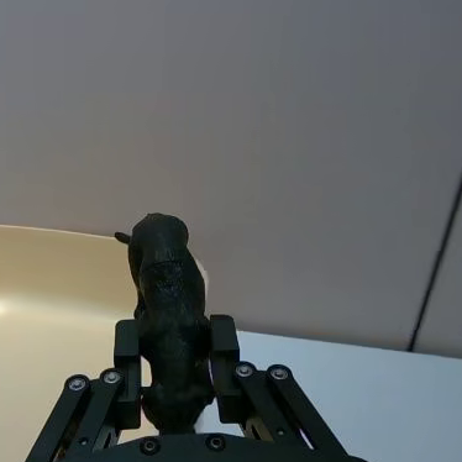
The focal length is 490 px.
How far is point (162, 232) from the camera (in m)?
0.184
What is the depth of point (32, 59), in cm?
33.9
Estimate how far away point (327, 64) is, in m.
0.300
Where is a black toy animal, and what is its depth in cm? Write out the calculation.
Location: (171, 318)
Opposite edges: (138, 328), (205, 317)
Apparent span = √((205 − 138)² + (328 − 317)²) = 68 px
Real span ≈ 2.3 cm
Distance from the camera = focal length × real span / apparent span = 490 × 2.3 / 68 = 16.6 cm
